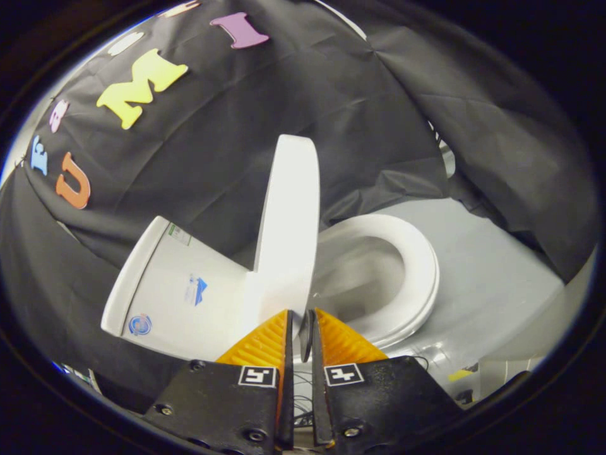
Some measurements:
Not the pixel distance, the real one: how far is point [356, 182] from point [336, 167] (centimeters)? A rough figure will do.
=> Approx. 15 cm.
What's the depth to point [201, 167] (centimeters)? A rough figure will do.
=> Approx. 82 cm.
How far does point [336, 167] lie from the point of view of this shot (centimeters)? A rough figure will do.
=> Approx. 96 cm.
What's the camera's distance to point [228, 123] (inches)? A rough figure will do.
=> Approx. 28 in.
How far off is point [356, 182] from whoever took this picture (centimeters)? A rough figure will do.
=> Approx. 102 cm.
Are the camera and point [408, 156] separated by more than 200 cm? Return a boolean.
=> False
